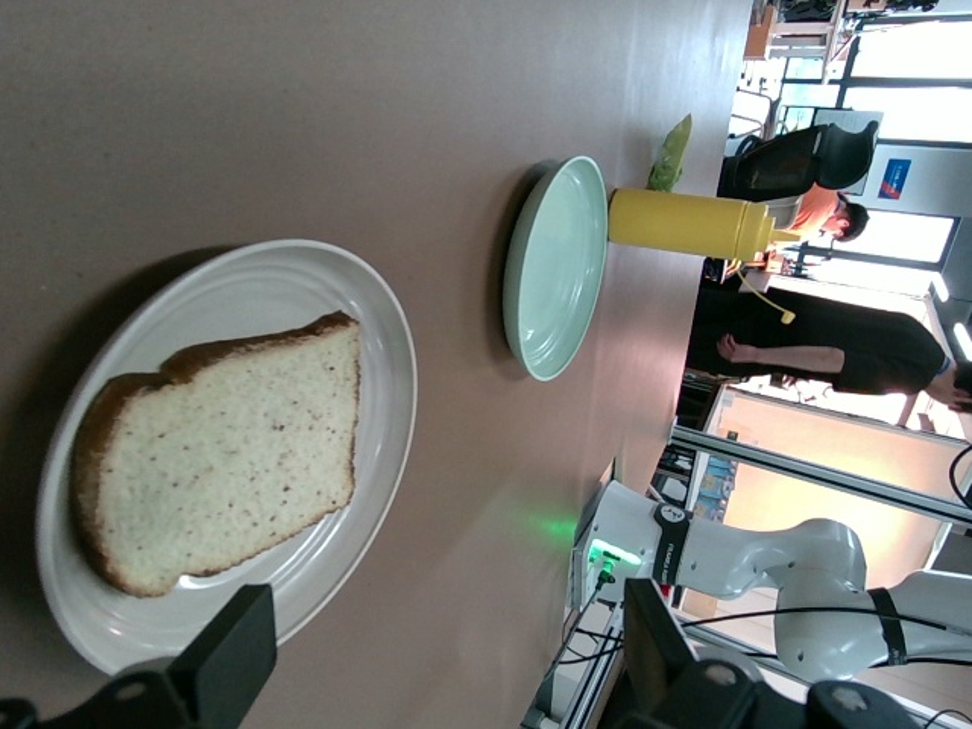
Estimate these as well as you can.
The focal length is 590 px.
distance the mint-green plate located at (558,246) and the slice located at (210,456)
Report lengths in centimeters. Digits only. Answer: 39.2
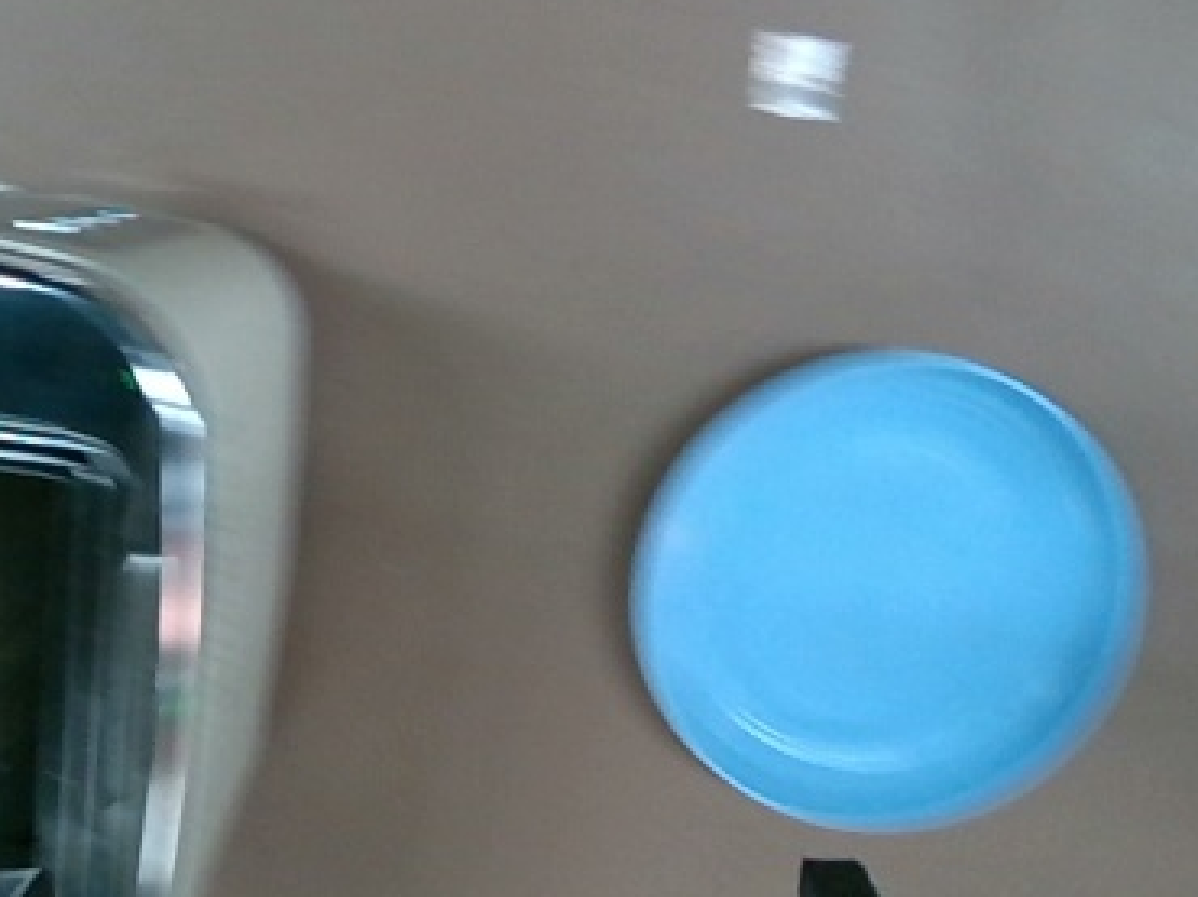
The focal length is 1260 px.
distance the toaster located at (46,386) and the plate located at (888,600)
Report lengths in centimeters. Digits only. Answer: 34.9
